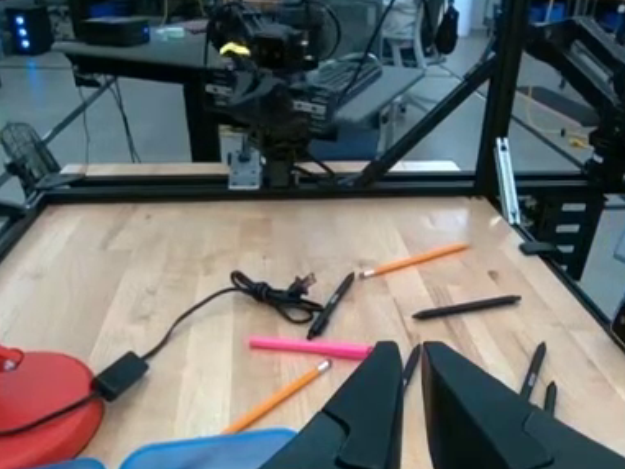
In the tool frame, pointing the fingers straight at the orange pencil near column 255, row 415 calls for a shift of 10.2 cm to the left and 23.7 cm down.
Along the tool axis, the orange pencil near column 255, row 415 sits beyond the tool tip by 31.0 cm.
